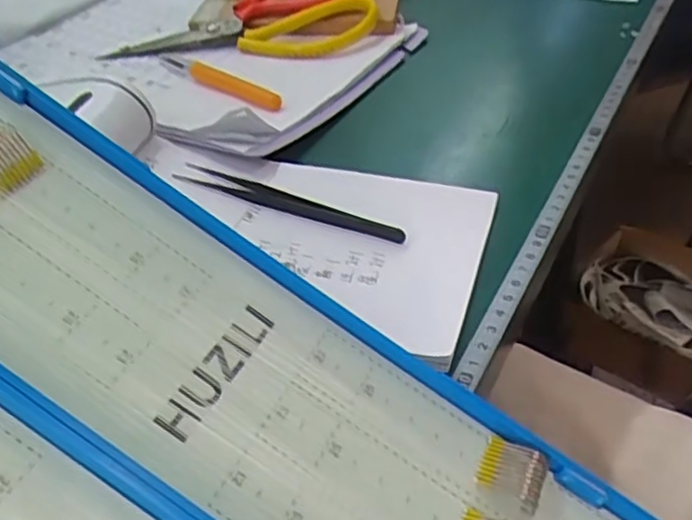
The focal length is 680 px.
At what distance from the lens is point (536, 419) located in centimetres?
33.9

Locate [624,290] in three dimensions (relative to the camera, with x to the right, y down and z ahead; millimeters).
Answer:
(389, 42, 947)

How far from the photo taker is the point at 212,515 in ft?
0.61

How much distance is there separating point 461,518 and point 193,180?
22.4 centimetres

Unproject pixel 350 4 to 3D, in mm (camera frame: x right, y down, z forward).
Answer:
(3, -192, 510)

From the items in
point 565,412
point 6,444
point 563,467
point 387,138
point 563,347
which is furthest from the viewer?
point 563,347

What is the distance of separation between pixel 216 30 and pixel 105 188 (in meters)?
0.31

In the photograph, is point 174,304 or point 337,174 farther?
point 337,174

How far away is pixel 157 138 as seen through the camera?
38.4 centimetres

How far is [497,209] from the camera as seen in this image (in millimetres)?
334

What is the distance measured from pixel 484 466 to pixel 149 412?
111 mm

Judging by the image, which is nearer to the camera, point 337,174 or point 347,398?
point 347,398

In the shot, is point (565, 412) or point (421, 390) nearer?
point (421, 390)

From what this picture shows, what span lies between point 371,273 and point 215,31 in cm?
29.6

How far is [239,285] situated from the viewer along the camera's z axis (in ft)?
0.77

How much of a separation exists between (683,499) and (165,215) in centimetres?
25.7

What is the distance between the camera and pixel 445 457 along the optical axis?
8.93 inches

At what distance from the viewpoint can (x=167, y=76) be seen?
0.48 meters

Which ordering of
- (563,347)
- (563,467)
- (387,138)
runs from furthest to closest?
(563,347) → (387,138) → (563,467)

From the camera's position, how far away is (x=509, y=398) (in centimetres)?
34.3

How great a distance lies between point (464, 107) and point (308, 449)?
0.906 ft

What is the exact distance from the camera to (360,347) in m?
0.24

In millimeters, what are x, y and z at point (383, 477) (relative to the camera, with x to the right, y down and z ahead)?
(12, 69, 214)
